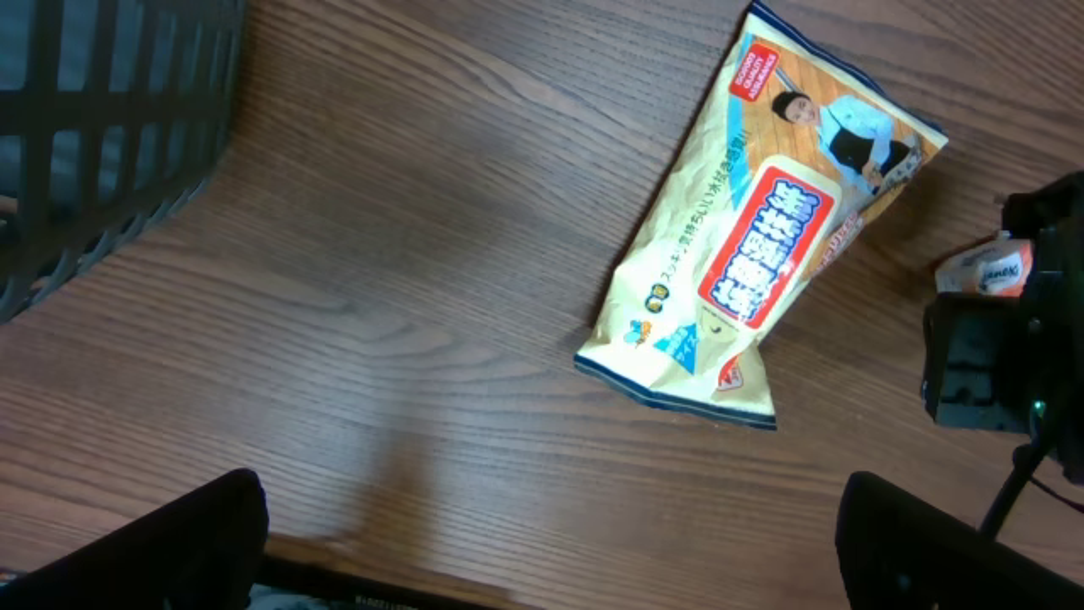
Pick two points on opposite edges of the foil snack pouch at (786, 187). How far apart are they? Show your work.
Actual size ≈ 23.4 cm
Endpoints: (666, 408), (853, 66)
Size in pixels = √((853 - 666)² + (408 - 66)²) = 390 px
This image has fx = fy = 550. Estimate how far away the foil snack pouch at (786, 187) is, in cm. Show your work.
Distance from the camera = focal length × actual size / size in pixels = 550 × 23.4 / 390 = 33.0 cm
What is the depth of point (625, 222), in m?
0.339
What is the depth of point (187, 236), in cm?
31.3
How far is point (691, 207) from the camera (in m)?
0.328
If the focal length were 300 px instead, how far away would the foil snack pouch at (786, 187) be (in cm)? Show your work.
Distance from the camera = focal length × actual size / size in pixels = 300 × 23.4 / 390 = 18.0 cm
